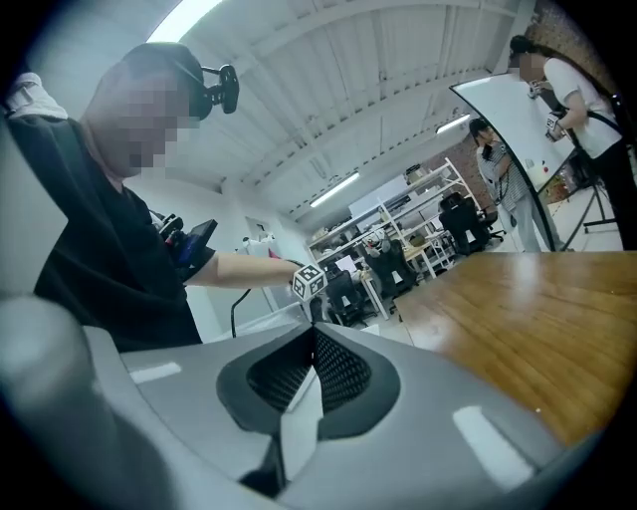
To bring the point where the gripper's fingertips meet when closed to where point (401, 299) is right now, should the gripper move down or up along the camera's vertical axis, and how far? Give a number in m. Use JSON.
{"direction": "down", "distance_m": 0.220}

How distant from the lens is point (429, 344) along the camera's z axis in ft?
1.105

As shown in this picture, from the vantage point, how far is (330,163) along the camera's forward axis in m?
2.633

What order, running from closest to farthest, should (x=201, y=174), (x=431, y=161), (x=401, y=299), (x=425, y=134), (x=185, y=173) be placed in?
1. (x=401, y=299)
2. (x=185, y=173)
3. (x=201, y=174)
4. (x=425, y=134)
5. (x=431, y=161)

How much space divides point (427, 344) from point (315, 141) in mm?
2452

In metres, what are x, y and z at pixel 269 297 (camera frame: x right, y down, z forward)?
(-0.301, 0.293, 0.896)

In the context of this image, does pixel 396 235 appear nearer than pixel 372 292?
No

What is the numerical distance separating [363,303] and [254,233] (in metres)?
1.945

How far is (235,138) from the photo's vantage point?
138.2cm

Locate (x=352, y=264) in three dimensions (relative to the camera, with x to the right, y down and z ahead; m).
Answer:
(0.678, 0.269, 2.848)

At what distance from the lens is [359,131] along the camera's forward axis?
2.085 meters

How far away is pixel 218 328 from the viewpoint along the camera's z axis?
3.330 ft

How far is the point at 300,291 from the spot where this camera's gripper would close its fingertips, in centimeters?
31.9

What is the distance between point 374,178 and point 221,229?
339.1 cm

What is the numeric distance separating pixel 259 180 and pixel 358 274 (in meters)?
2.294

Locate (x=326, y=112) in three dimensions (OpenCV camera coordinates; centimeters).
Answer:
(12.3, -179.2, 154.9)

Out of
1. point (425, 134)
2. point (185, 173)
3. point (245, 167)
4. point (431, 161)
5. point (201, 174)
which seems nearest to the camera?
point (185, 173)

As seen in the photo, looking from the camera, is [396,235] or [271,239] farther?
[396,235]

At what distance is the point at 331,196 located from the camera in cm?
368.6

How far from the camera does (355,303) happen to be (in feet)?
7.132

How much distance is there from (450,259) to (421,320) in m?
2.885

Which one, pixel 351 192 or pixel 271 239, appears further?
pixel 351 192

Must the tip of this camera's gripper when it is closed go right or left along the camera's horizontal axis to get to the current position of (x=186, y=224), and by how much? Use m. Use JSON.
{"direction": "left", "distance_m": 1.251}

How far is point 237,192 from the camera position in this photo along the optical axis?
180.8 cm

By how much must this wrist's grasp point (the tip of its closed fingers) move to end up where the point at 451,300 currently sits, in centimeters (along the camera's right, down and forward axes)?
(53.0, 14.2, 35.3)

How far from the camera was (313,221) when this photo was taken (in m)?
3.875

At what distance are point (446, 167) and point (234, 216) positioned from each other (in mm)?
4108
